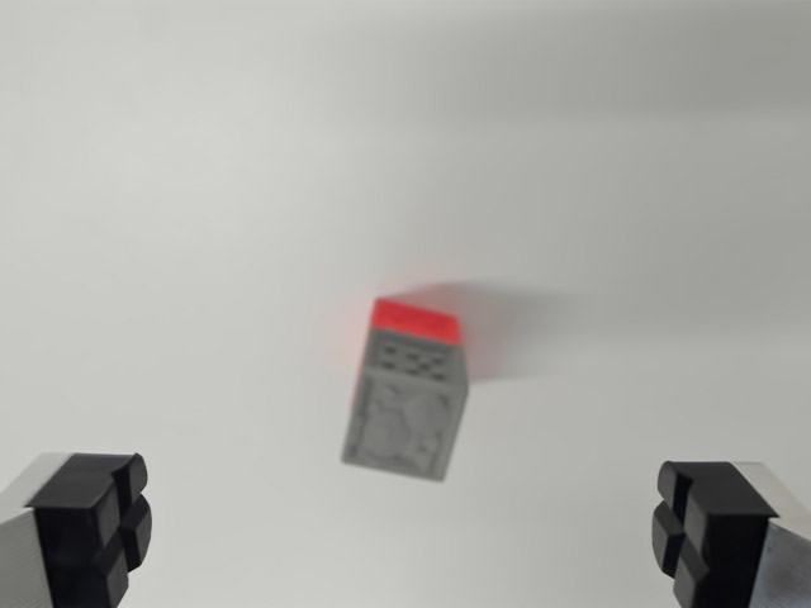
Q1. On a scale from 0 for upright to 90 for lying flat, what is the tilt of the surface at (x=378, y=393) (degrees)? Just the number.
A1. 86

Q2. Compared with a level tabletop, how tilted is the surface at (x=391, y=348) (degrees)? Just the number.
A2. 88

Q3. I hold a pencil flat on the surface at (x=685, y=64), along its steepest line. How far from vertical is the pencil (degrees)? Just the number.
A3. 90

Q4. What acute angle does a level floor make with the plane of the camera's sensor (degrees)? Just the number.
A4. 20

